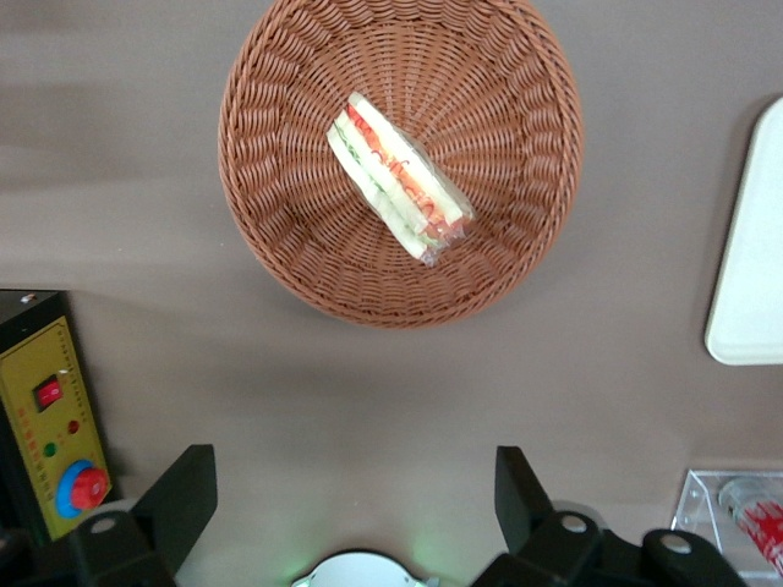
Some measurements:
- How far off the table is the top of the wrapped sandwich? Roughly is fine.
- 129 millimetres.
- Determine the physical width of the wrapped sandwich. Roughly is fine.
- 54 millimetres.
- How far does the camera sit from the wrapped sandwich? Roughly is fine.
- 332 millimetres.
